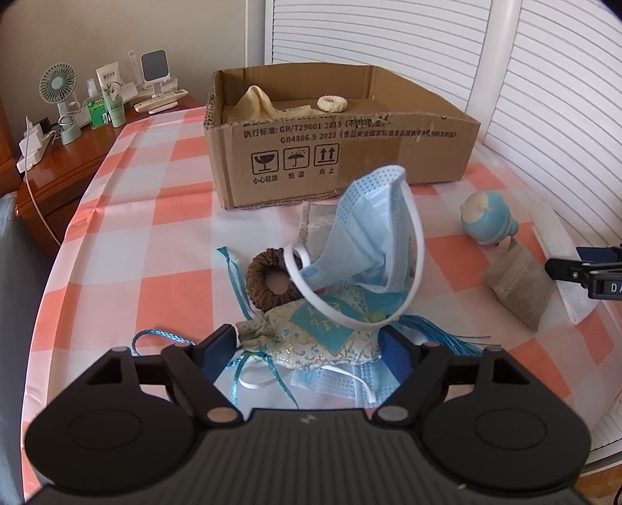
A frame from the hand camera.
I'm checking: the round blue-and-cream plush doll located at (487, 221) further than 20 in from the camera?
No.
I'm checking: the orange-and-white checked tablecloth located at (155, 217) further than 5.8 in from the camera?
Yes.
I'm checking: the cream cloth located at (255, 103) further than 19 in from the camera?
No.
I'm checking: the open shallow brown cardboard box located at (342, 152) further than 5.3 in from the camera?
Yes.
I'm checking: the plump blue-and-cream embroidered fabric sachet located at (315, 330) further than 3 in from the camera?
Yes.
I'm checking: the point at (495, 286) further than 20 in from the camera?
No.
